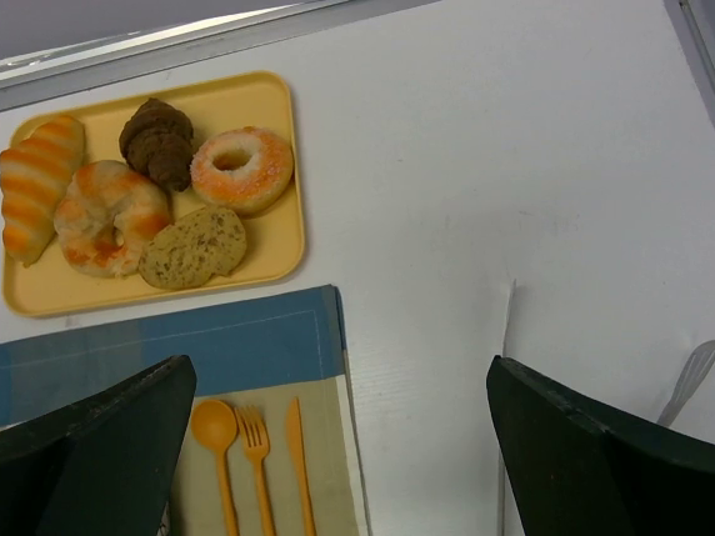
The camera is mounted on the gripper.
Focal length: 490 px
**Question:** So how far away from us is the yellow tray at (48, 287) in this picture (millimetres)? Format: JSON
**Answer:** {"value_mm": 482}

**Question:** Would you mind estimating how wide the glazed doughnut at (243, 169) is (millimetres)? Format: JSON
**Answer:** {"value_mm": 90}

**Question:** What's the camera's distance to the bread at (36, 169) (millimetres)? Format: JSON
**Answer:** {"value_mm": 465}

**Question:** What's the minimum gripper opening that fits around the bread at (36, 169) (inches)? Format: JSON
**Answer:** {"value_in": 2.4}

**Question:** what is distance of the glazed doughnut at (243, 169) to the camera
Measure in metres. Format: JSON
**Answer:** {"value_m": 0.442}

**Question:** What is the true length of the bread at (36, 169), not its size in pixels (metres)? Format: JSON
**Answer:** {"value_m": 0.142}

